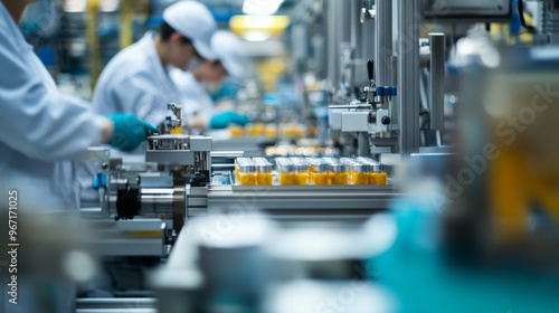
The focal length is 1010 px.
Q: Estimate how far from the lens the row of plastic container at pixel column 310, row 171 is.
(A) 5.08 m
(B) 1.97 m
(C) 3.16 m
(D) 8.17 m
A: C
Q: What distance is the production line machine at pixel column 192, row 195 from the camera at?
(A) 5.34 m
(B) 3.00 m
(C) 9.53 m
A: B
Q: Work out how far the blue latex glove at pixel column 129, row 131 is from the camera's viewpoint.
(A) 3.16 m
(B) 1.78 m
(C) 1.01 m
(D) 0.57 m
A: A
